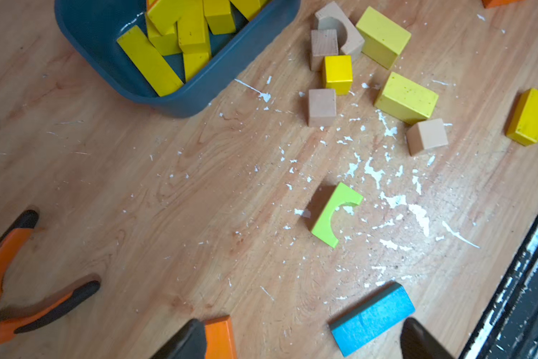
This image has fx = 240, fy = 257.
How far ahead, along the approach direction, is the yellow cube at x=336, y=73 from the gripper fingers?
23.2 centimeters
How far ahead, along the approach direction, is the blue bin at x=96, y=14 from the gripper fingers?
25.3 centimeters
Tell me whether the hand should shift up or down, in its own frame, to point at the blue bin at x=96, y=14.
up
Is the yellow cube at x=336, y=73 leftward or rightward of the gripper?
right
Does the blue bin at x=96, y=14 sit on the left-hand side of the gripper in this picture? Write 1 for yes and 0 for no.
1
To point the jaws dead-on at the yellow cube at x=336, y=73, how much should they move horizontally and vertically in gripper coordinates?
4.0 centimeters right, 8.0 centimeters up
